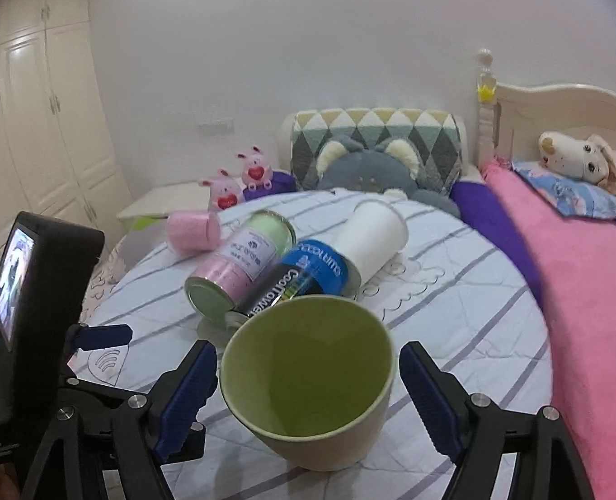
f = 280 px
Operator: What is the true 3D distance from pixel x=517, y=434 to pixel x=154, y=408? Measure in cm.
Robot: 10.8 centimeters
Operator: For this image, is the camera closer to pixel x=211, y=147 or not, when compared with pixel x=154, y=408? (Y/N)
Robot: N
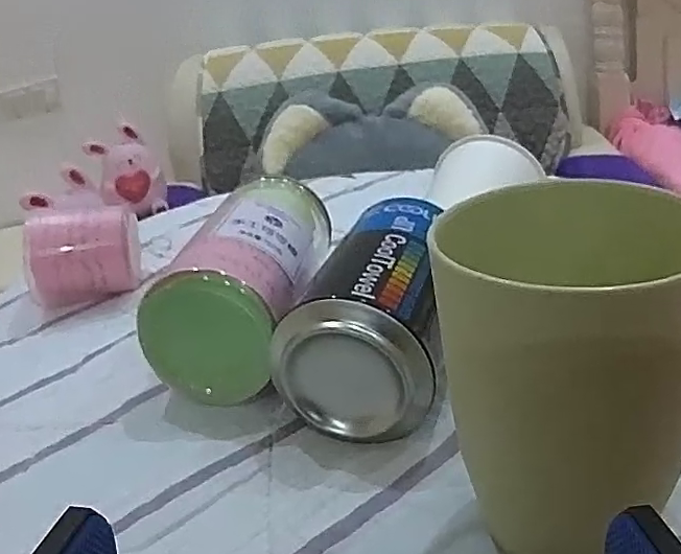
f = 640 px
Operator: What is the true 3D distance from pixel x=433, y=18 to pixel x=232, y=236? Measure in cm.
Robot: 107.5 centimeters
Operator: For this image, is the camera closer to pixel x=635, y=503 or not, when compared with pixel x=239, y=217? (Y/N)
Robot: Y
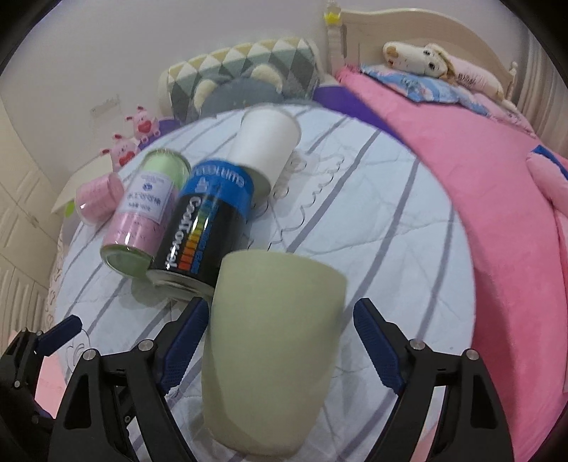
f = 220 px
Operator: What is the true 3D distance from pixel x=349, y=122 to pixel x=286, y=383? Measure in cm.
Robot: 33.5 centimeters
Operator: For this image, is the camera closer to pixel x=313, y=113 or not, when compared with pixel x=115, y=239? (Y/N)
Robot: N
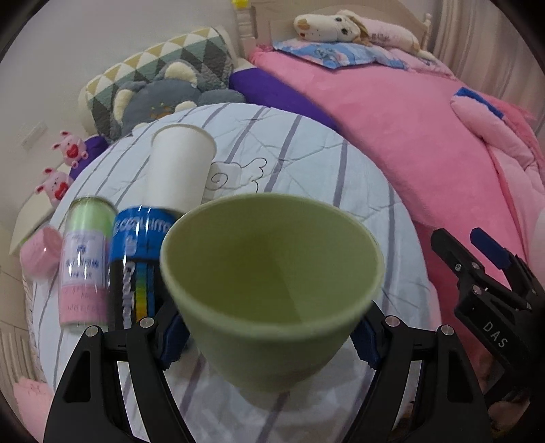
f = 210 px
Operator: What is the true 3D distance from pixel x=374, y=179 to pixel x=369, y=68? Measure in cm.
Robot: 89.2 centimeters
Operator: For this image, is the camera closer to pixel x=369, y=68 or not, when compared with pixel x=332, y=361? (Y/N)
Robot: N
